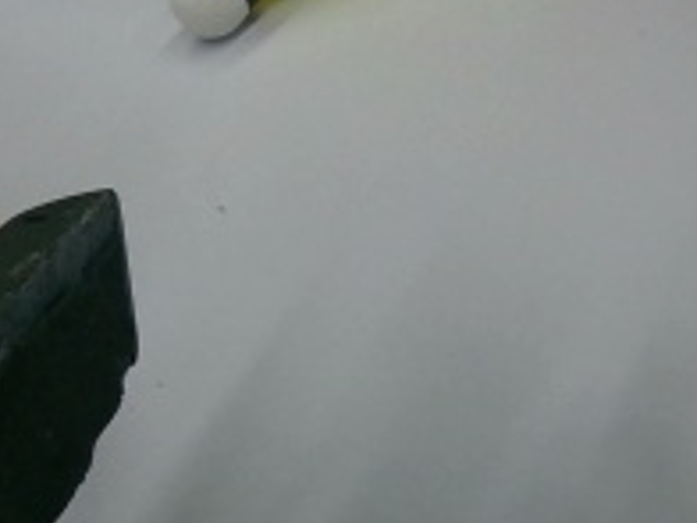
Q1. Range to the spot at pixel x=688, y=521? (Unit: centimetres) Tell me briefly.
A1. Looks like 12.6 cm.

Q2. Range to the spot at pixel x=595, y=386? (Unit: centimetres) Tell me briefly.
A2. Looks like 14.7 cm.

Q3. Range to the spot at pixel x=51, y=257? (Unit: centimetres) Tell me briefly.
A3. Looks like 8.6 cm.

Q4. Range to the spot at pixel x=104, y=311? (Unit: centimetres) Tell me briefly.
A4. Looks like 9.6 cm.

